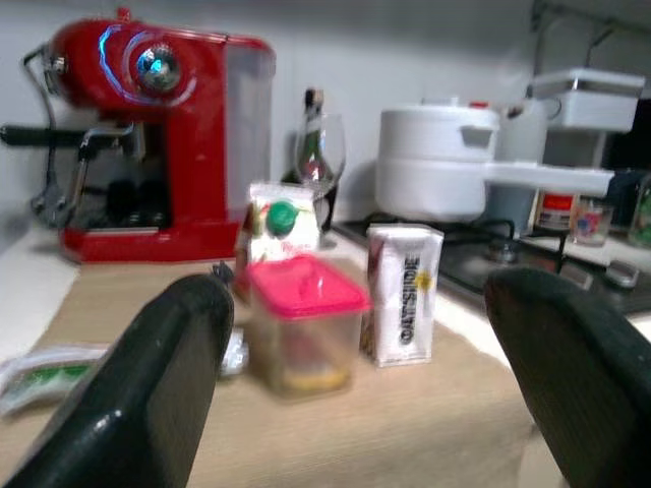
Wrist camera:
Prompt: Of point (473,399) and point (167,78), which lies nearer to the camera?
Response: Point (473,399).

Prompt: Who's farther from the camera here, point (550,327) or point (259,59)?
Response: Point (259,59).

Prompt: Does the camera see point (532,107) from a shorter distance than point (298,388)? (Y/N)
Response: N.

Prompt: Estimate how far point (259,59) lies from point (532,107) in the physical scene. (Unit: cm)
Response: ~49.8 centimetres.

